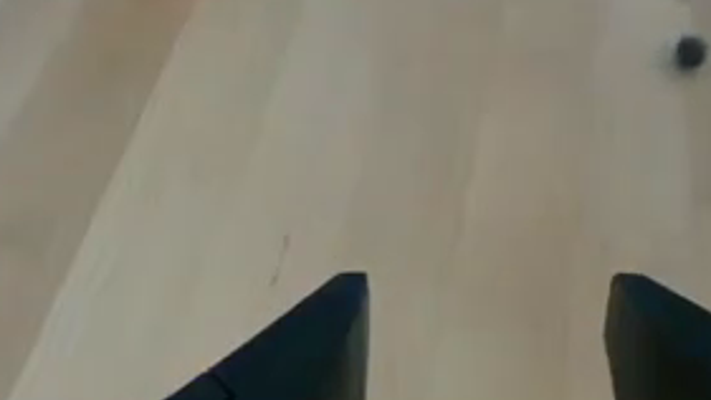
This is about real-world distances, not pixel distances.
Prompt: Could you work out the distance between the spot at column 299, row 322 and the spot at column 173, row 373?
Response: Estimated: 22.0 cm.

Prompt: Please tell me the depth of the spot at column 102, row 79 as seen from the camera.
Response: 35.9 cm or so.

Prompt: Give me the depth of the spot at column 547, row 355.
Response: Roughly 30.8 cm from the viewpoint.

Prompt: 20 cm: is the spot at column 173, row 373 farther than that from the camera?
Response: Yes.

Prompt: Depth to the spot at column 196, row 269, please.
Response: It's 31.8 cm away.

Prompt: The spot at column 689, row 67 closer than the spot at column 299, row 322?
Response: No.

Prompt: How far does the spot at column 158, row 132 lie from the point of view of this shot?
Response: Depth: 34.7 cm.

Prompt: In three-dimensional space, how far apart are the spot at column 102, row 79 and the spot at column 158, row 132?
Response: Around 3.8 cm.

